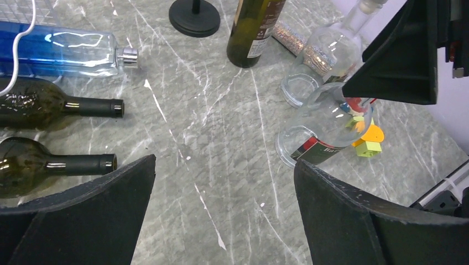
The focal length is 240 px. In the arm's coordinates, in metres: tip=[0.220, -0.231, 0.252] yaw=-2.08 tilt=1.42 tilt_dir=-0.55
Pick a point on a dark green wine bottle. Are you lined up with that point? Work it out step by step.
Dark green wine bottle: at (30, 165)
Spot straight below the gripper: (188, 224)
Gap right in the picture ≈ -0.198 m
Gap up in the picture ≈ 0.045 m
Picture right, in the arm's axes = (cos(yaw), sin(yaw)) = (cos(-2.08), sin(-2.08)) = (-0.487, -0.873)
Picture up, in the arm's axes = (-sin(yaw), cos(yaw)) = (0.873, -0.487)
Move = gap right × picture right + gap up × picture up = -0.198 × (-0.487, -0.873) + 0.045 × (0.873, -0.487) = (0.136, 0.151) m
Goal = tip + move = (0.220, -0.231) + (0.136, 0.151) = (0.356, -0.080) m
Length of the move = √(0.136² + 0.151²) = 0.203 m
Lined up (within 0.02 m)? 0.203 ≥ 0.02, so no
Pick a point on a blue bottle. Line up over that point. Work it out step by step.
Blue bottle: at (59, 51)
Spot straight below the gripper: (188, 224)
Gap right in the picture ≈ -0.224 m
Gap up in the picture ≈ 0.223 m
Picture right, in the arm's axes = (cos(yaw), sin(yaw)) = (cos(-2.08), sin(-2.08)) = (-0.487, -0.873)
Picture up, in the arm's axes = (-sin(yaw), cos(yaw)) = (0.873, -0.487)
Move = gap right × picture right + gap up × picture up = -0.224 × (-0.487, -0.873) + 0.223 × (0.873, -0.487) = (0.304, 0.087) m
Goal = tip + move = (0.220, -0.231) + (0.304, 0.087) = (0.524, -0.144) m
Length of the move = √(0.304² + 0.087²) = 0.316 m
Lined up already (within 0.02 m)? 0.316 ≥ 0.02, so no
